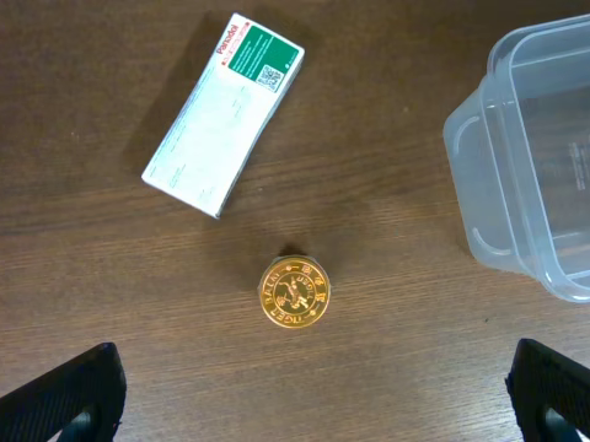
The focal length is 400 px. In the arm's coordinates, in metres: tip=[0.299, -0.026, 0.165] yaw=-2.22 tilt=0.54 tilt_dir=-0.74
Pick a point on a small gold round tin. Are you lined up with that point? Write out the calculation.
Small gold round tin: pixel (294, 292)
Where the gripper would land: (306, 303)
Gap right in the image ≈ -0.006 m
Gap up in the image ≈ 0.006 m
Image right, in the arm's axes = (cos(yaw), sin(yaw)) = (cos(-2.22), sin(-2.22)) = (-0.605, -0.797)
Image up, in the arm's axes = (-sin(yaw), cos(yaw)) = (0.797, -0.605)
Move = gap right · image right + gap up · image up = -0.006 · (-0.605, -0.797) + 0.006 · (0.797, -0.605) = (0.008, 0.001) m
Target = tip + move = (0.299, -0.026) + (0.008, 0.001) = (0.307, -0.025) m
Length of the move = √(0.008² + 0.001²) = 0.008 m
Lined up (within 0.02 m)? 0.008 < 0.02, so yes
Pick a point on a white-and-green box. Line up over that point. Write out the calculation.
White-and-green box: pixel (224, 113)
Where the gripper would land: (306, 303)
Gap right in the image ≈ -0.051 m
Gap up in the image ≈ 0.112 m
Image right, in the arm's axes = (cos(yaw), sin(yaw)) = (cos(-2.22), sin(-2.22)) = (-0.605, -0.797)
Image up, in the arm's axes = (-sin(yaw), cos(yaw)) = (0.797, -0.605)
Move = gap right · image right + gap up · image up = -0.051 · (-0.605, -0.797) + 0.112 · (0.797, -0.605) = (0.120, -0.027) m
Target = tip + move = (0.299, -0.026) + (0.120, -0.027) = (0.419, -0.053) m
Length of the move = √(0.120² + (-0.027)²) = 0.123 m
Lined up before moving (within 0.02 m)? 0.123 ≥ 0.02, so no
